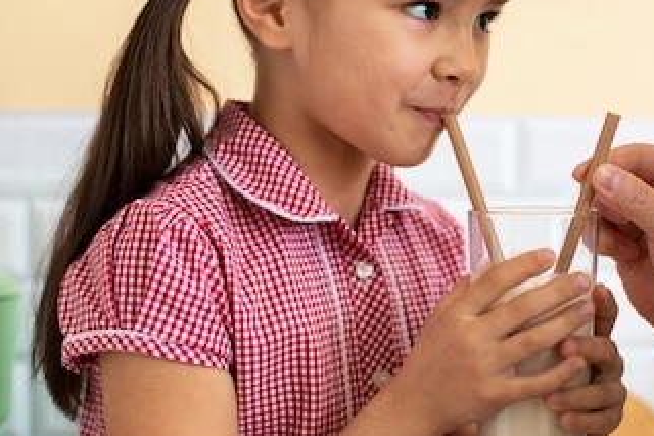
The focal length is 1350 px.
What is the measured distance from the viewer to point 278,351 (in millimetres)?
1135

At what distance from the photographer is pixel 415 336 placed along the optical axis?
4.11ft

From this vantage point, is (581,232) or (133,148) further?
(133,148)

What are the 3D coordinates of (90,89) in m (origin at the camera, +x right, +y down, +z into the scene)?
(-0.31, -0.17, 1.80)

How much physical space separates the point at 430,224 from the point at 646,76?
68 cm

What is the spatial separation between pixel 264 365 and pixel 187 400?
3.6 inches

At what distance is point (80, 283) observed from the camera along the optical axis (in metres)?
1.15

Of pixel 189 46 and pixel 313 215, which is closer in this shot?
pixel 313 215

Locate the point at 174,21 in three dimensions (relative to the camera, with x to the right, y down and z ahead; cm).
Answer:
(-14, -18, 124)

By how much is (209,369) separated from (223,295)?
7 cm

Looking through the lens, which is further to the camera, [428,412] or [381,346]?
[381,346]

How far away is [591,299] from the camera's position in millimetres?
1055

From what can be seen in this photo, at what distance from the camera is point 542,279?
1034 millimetres

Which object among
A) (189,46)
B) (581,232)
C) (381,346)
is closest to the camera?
(581,232)

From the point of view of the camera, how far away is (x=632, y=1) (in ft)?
6.17

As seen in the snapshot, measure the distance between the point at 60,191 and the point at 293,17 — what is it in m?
0.67

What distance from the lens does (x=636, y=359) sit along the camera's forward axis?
1.89m

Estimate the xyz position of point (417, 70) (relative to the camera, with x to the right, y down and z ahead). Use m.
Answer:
(0.08, -0.12, 1.13)

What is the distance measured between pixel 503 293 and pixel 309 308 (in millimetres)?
211

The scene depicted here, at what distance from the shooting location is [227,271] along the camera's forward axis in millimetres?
1122

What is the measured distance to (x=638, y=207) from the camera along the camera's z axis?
1089 mm

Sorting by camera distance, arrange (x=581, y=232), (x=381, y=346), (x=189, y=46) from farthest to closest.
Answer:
(x=189, y=46) → (x=381, y=346) → (x=581, y=232)

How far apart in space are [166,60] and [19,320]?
68 centimetres
